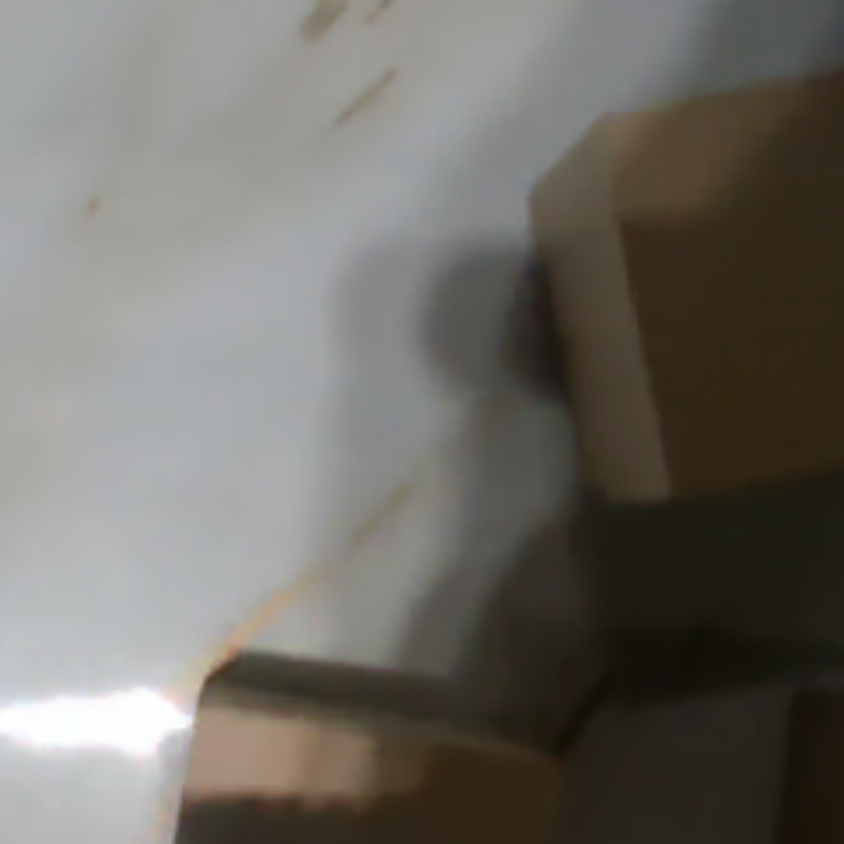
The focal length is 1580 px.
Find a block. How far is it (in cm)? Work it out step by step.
Location: (782, 239)
Endpoints: (749, 90), (829, 467)
Size in pixels = sqrt((829 - 749)**2 + (467 - 90)**2) = 385 px
Real size ~ 5.7 cm
Depth = focal length * real size / size in pixels = 1580 * 5.7 / 385 = 23.4 cm
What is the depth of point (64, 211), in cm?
30.0
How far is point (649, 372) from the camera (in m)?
0.240
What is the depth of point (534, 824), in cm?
24.6
